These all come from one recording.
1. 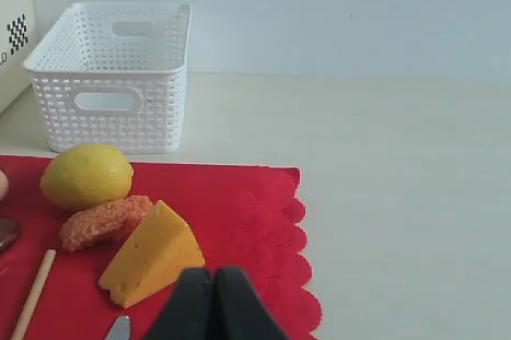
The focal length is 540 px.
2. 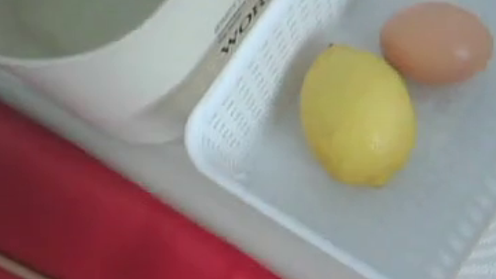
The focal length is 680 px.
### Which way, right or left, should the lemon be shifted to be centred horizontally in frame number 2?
left

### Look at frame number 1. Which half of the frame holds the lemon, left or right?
left

